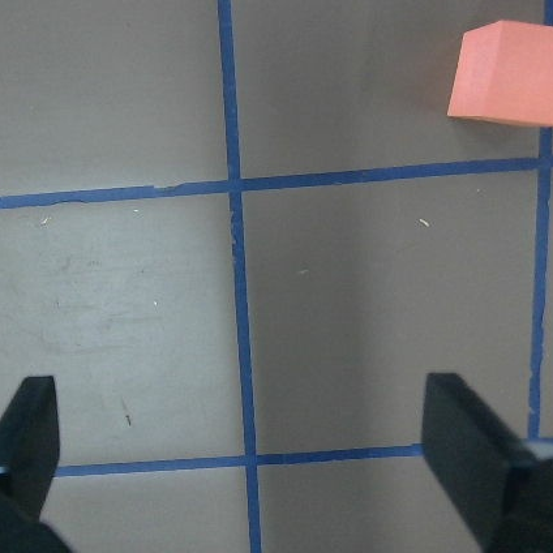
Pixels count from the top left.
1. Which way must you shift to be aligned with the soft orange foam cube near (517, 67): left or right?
From what I can see, right.
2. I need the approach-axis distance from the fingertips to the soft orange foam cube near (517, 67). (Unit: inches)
10.7 inches in the pointing direction.
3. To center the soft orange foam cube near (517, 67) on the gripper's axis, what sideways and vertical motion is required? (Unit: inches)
Shift 7.6 inches right and 3.9 inches up.
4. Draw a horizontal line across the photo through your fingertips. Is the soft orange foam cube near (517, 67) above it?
Yes.
